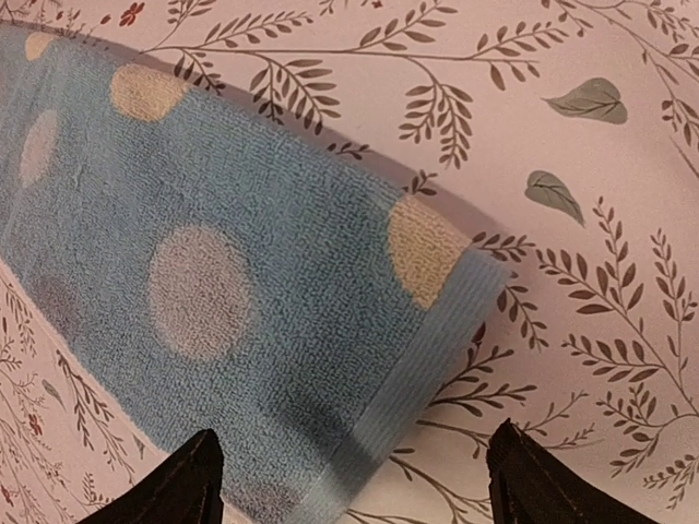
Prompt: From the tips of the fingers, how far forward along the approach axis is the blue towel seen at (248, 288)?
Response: The blue towel seen at (248, 288): 3.8 centimetres.

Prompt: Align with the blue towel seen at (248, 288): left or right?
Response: It's left for the blue towel seen at (248, 288).

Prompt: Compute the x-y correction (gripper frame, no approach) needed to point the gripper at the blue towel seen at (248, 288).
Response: Move the gripper 3.4 centimetres left and 3.0 centimetres up.

